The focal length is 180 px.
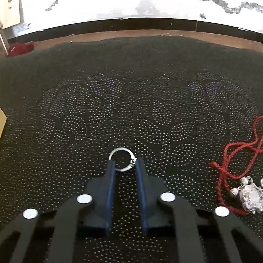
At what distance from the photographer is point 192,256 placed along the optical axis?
0.046 meters

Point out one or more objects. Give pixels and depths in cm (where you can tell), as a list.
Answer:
- ring (122, 162)
- cloth (122, 96): 17.4 cm

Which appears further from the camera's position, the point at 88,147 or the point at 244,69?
the point at 244,69

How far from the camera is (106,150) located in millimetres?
139

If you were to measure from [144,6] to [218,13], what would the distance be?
0.647m

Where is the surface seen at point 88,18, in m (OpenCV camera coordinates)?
(-0.332, -0.886, 1.139)

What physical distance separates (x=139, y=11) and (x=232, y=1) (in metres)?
0.820

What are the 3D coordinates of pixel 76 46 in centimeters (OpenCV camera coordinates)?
(-8.7, -13.3, 24.4)

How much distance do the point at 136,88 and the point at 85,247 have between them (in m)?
0.153

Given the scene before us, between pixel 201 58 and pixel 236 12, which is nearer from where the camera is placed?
pixel 201 58

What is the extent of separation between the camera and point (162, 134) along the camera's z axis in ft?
0.482

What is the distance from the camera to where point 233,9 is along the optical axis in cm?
104.9

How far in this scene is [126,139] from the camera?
0.474 feet

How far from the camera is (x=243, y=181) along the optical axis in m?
0.111

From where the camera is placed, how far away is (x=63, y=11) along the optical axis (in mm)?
1063

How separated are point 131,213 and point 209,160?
0.242 ft

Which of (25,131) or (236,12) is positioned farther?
(236,12)

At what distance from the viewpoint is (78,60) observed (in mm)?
218
